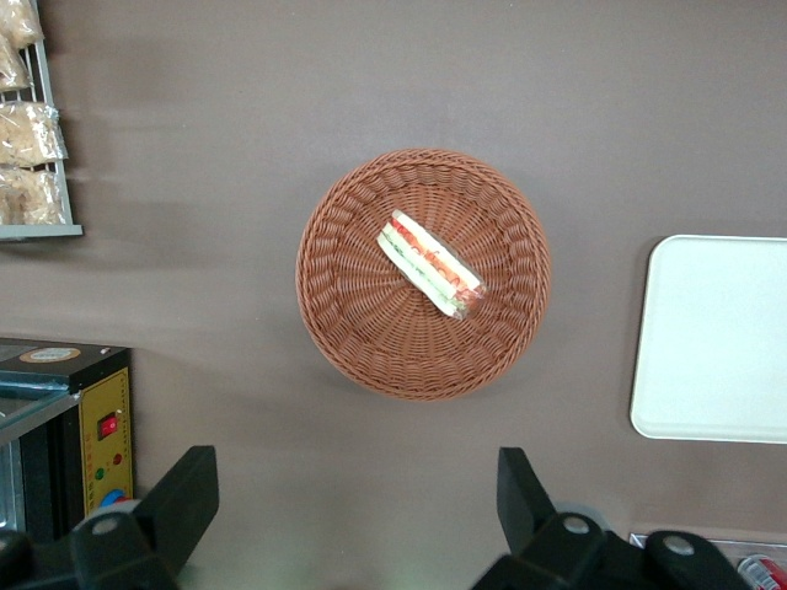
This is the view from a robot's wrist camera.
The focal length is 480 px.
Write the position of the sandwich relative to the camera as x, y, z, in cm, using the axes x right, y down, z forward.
[3.3, -3.9, 50.5]

